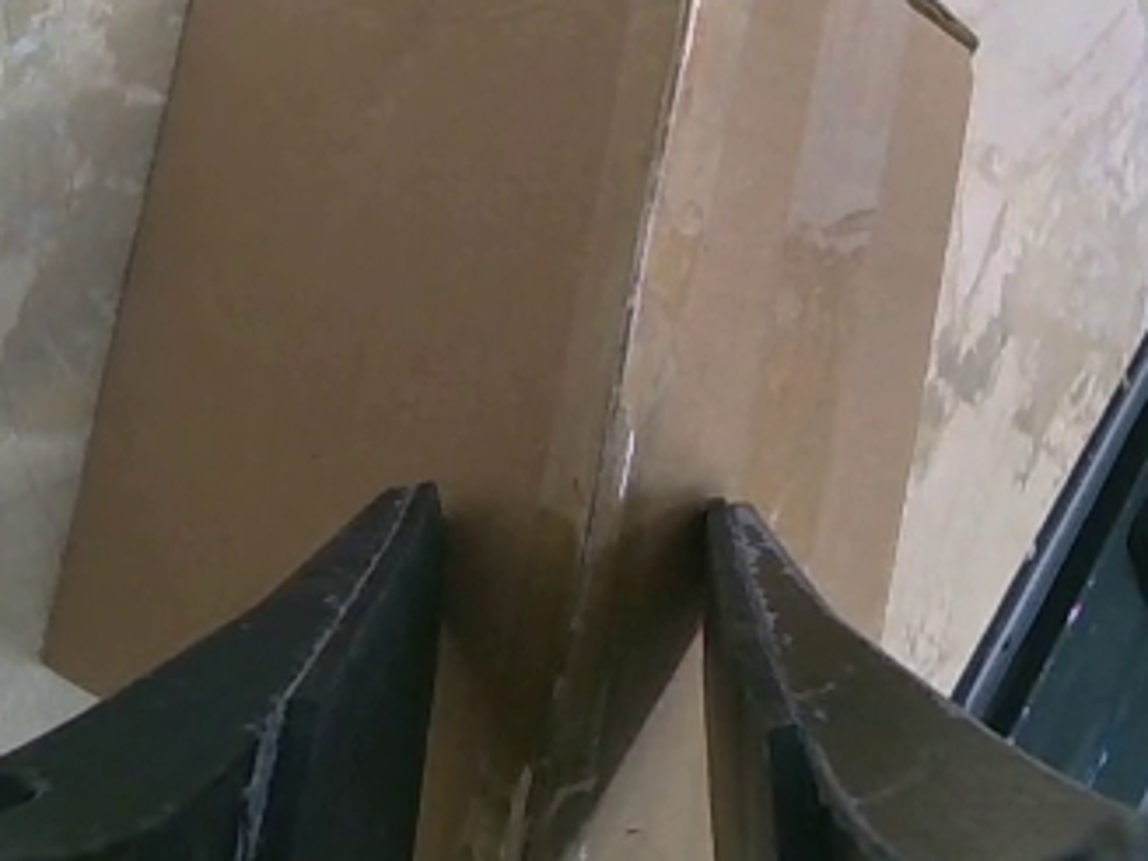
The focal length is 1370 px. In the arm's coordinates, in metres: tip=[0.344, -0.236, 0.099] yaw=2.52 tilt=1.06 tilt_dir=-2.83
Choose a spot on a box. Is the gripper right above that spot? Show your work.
Box: pixel (554, 194)
Where the gripper would land: (566, 519)
Gap right in the image ≈ -0.001 m
Gap up in the image ≈ 0.035 m
Image right, in the arm's axes = (cos(yaw), sin(yaw)) = (cos(2.52), sin(2.52)) = (-0.813, 0.582)
Image up, in the arm's axes = (-sin(yaw), cos(yaw)) = (-0.582, -0.813)
Move = gap right × image right + gap up × image up = -0.001 × (-0.813, 0.582) + 0.035 × (-0.582, -0.813) = (-0.020, -0.029) m
New position = tip + move = (0.344, -0.236) + (-0.020, -0.029) = (0.324, -0.265) m
Distance to move = √((-0.020)² + (-0.029)²) = 0.035 m
Lined up (within 0.02 m)? 0.035 ≥ 0.02, so no
